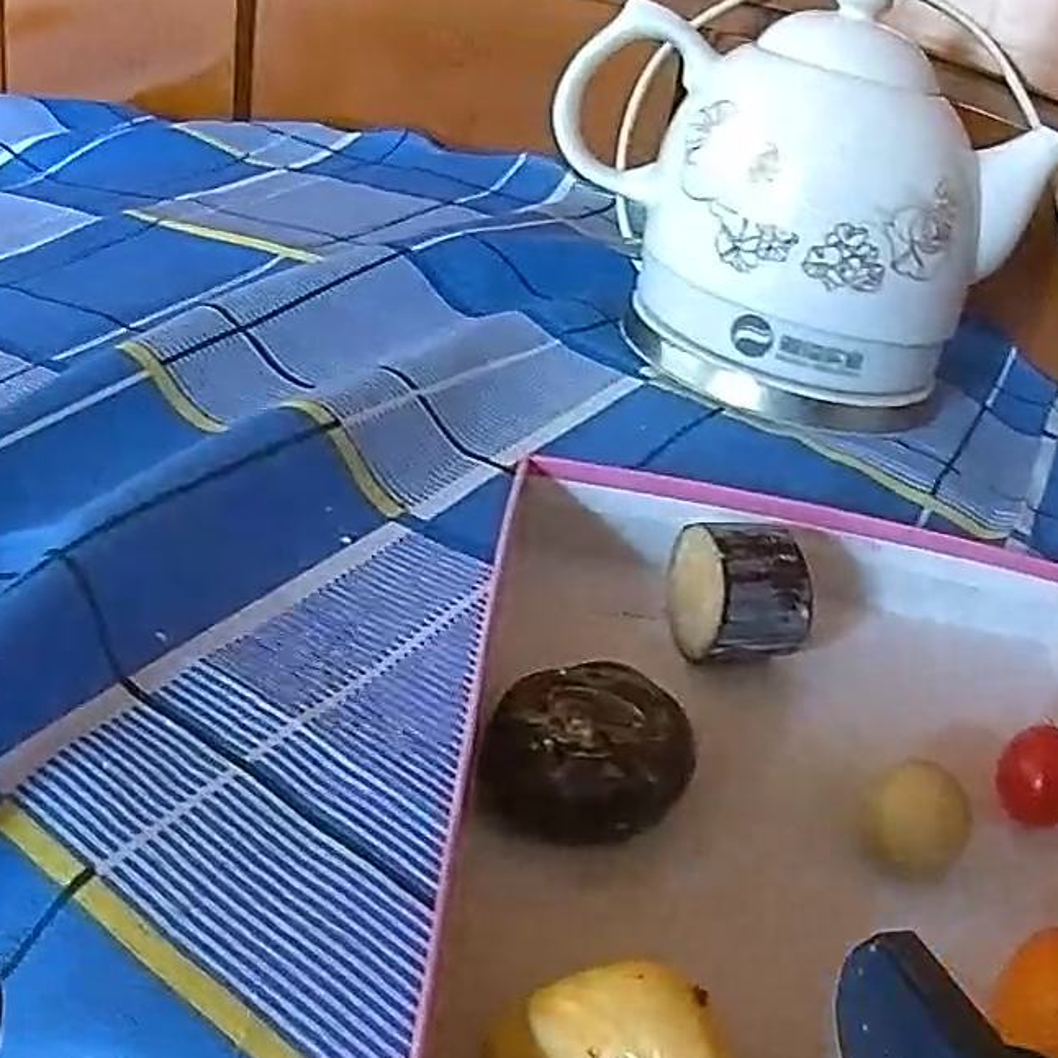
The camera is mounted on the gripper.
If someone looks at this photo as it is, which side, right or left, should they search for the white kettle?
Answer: Right
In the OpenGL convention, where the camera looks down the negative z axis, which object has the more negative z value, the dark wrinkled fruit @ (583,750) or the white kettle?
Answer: The white kettle
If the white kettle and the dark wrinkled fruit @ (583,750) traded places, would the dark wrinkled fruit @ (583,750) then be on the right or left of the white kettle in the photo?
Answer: Right
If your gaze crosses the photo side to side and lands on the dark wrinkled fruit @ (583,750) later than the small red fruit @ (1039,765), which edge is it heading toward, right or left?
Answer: Left
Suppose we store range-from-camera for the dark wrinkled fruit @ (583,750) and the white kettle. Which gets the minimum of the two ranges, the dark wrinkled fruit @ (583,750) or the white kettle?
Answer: The dark wrinkled fruit
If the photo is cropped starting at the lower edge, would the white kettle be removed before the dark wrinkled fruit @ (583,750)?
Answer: No
